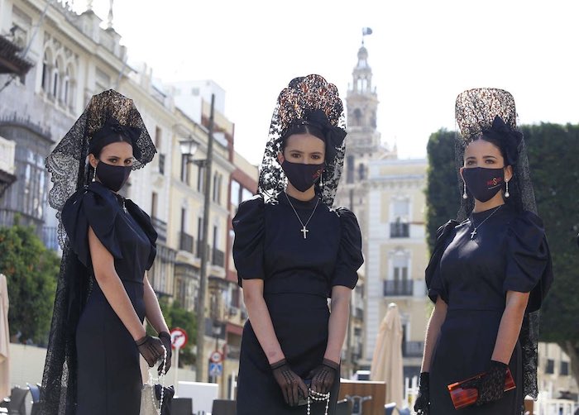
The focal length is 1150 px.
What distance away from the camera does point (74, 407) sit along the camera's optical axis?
5996 mm

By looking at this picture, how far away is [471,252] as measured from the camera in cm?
608

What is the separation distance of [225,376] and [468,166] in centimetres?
5064

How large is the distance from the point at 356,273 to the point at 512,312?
817mm

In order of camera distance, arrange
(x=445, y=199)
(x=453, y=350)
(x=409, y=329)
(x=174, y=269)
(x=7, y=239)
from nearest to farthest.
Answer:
(x=453, y=350), (x=7, y=239), (x=445, y=199), (x=174, y=269), (x=409, y=329)

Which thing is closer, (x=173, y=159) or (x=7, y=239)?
(x=7, y=239)

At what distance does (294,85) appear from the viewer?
19.5 ft

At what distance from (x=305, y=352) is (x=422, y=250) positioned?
67538 mm

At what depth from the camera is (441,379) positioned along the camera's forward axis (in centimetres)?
598

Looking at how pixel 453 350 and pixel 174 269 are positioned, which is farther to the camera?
pixel 174 269

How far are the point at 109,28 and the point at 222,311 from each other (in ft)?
57.8

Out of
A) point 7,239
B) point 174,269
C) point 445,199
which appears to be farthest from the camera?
point 174,269

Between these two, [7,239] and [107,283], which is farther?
[7,239]

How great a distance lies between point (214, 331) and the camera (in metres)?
50.3

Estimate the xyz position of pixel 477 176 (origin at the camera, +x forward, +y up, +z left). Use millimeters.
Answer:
(6199, 167, -1016)

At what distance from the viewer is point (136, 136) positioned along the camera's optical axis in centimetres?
656

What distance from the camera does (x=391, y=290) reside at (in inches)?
2815

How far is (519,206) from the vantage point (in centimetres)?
622

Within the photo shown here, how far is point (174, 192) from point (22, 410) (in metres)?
37.6

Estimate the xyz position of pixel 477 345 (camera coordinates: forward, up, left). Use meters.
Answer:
(5.86, -0.70, -0.96)

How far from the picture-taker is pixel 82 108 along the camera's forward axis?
40.4 metres

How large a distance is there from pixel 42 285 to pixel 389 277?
146ft

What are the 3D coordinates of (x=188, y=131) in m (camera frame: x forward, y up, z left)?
(51.09, 3.41, 4.51)
